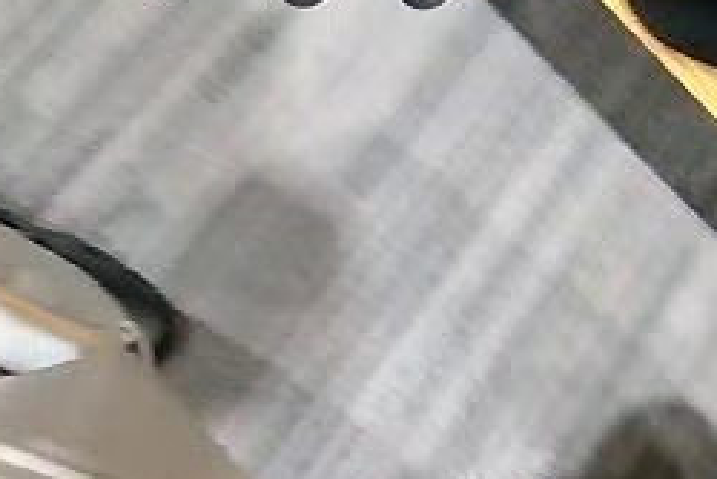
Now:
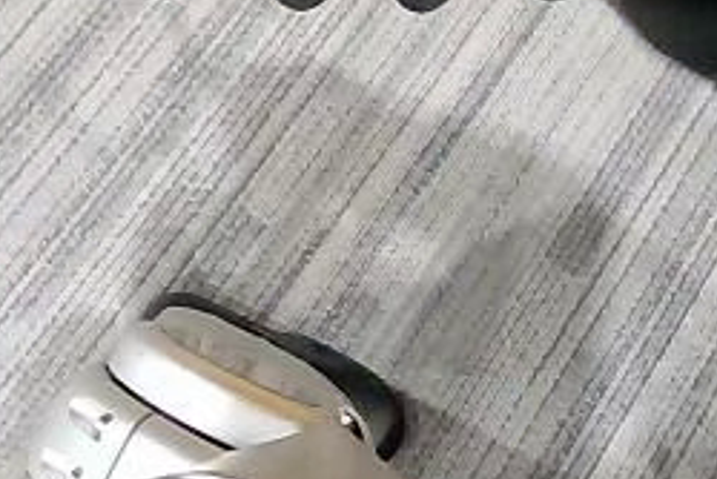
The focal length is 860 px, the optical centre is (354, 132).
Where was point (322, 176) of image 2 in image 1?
[115, 73]
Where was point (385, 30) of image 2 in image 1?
out of view
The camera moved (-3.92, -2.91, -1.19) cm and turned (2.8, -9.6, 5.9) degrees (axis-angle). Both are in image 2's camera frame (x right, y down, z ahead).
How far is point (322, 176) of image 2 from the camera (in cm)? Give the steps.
Match in image 1: (115, 73)
Lens distortion: small
Without the rotation = (115, 73) rotated by (-2.8, 9.6, -5.9) degrees = (262, 133)
Disparity in x = 262 - 322 = -60 px
Pixels from centre = 262 - 354 = -92 px
Depth = (focal length × move right - pixels from centre × move ahead) / disparity = (860 × (-3.92) - (-92) × (-1.19)) / (-60) = (-3371.2 - 109.48) / (-60) = -3480.68 / (-60) = 58.0 cm
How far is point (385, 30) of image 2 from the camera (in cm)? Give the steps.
Match in image 1: out of view, so can't triangulate
Depth ≈ 60.6 cm
